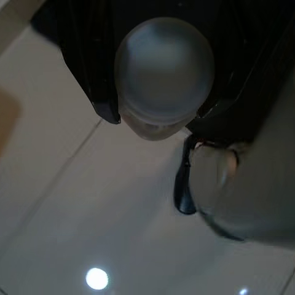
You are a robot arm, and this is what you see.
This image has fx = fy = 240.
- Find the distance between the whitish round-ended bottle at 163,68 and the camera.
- 8.0 centimeters
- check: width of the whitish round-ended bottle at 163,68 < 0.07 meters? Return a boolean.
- true
